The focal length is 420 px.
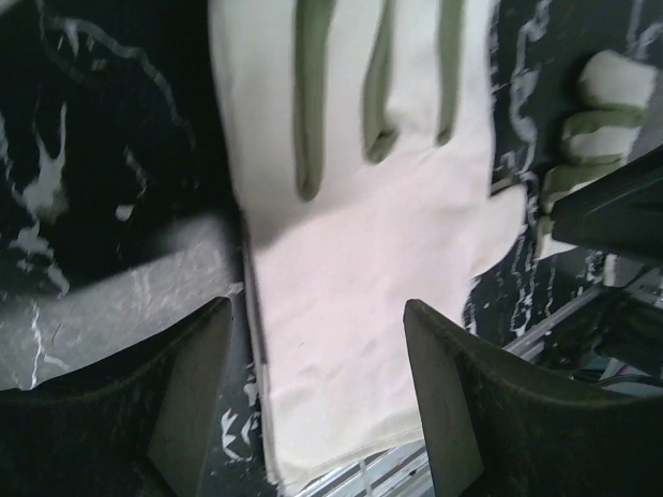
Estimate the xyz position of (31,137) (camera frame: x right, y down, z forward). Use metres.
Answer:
(-0.095, -0.035, 0.129)

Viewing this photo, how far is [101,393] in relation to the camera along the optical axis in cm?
6.4

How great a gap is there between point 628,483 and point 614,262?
0.408m

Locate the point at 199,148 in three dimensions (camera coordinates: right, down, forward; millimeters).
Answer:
(-50, -38, 159)

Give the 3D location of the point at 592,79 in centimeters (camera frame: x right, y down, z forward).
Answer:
(16.7, -10.8, 27.1)

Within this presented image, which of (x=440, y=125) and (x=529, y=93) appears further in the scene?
(x=529, y=93)

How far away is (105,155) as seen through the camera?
14.2cm

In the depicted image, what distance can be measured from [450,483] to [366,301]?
12.1 centimetres

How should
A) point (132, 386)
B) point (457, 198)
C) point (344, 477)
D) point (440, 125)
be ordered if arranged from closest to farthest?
point (132, 386), point (440, 125), point (457, 198), point (344, 477)

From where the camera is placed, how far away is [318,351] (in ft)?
0.692

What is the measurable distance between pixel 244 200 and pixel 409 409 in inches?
6.60

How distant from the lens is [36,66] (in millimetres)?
125

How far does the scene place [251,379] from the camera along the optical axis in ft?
0.683

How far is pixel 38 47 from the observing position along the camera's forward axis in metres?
0.124

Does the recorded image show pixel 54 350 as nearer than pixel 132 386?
No

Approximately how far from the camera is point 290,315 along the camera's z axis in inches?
7.48

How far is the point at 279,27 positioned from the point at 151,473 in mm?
130

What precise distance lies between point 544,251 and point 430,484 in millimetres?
210

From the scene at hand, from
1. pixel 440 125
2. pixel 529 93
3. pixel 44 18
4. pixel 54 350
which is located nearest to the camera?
pixel 44 18

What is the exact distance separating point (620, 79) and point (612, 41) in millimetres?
26

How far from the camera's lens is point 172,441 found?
3.57 inches

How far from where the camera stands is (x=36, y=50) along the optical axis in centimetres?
12.4

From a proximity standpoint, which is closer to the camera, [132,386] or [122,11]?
[132,386]
